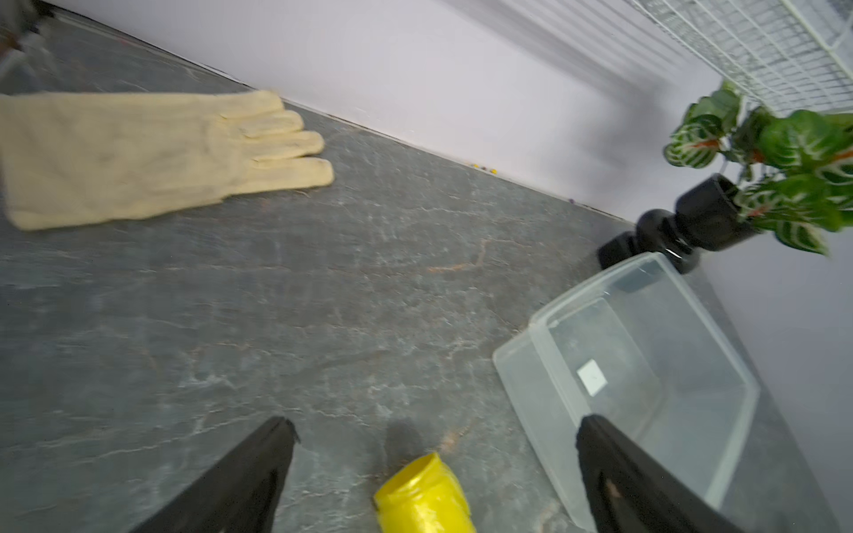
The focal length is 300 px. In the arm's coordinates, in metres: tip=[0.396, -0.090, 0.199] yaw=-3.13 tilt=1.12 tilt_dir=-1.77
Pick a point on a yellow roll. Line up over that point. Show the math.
Yellow roll: pixel (423, 496)
Spot straight below the gripper: (336, 462)
Gap right in the picture ≈ 0.055 m
Gap up in the picture ≈ -0.020 m
Picture right, in the arm's axes = (cos(yaw), sin(yaw)) = (cos(-3.13), sin(-3.13)) = (-1.000, -0.012)
Picture up, in the arm's axes = (-sin(yaw), cos(yaw)) = (0.012, -1.000)
Move = gap right · picture right + gap up · picture up = 0.055 · (-1.000, -0.012) + (-0.020) · (0.012, -1.000) = (-0.055, 0.019) m
New position = tip + move = (0.396, -0.090) + (-0.055, 0.019) = (0.341, -0.071) m
Length of the move = √((-0.055)² + 0.019²) = 0.058 m
Lined up already (within 0.02 m)? 0.058 ≥ 0.02, so no
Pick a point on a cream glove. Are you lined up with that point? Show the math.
Cream glove: pixel (139, 157)
Spot straight below the gripper: (336, 462)
Gap right in the picture ≈ -0.215 m
Gap up in the picture ≈ 0.214 m
Picture right, in the arm's axes = (cos(yaw), sin(yaw)) = (cos(-3.13), sin(-3.13)) = (-1.000, -0.012)
Picture up, in the arm's axes = (-sin(yaw), cos(yaw)) = (0.012, -1.000)
Move = gap right · picture right + gap up · picture up = -0.215 · (-1.000, -0.012) + 0.214 · (0.012, -1.000) = (0.218, -0.211) m
New position = tip + move = (0.396, -0.090) + (0.218, -0.211) = (0.614, -0.301) m
Length of the move = √(0.218² + (-0.211)²) = 0.303 m
Lined up (within 0.02 m)? 0.303 ≥ 0.02, so no
